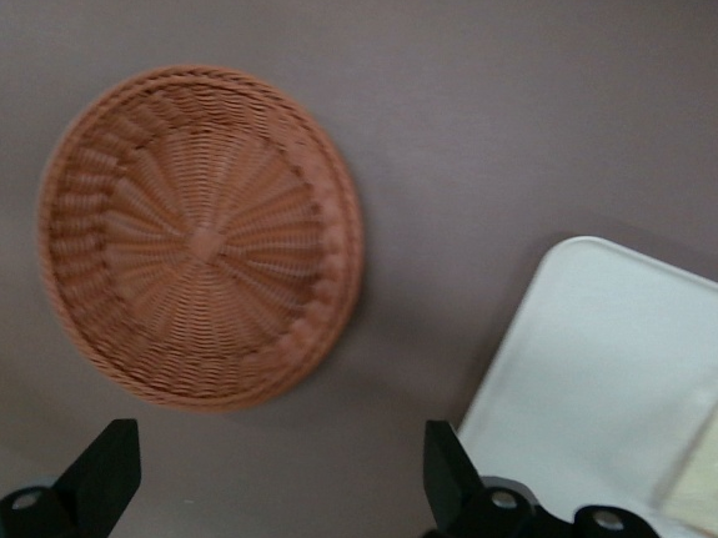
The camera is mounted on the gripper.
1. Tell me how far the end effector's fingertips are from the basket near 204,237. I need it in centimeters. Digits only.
31.4
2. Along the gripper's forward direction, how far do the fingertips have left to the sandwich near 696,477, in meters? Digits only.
0.212
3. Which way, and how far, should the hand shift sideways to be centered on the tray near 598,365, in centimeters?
24.6 right
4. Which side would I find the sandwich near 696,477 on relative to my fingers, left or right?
right
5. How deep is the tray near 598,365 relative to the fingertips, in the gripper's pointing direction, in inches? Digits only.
9.1
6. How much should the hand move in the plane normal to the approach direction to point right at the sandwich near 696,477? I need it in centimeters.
32.4 right, then 15.6 down
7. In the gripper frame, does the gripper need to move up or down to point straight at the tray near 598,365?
down
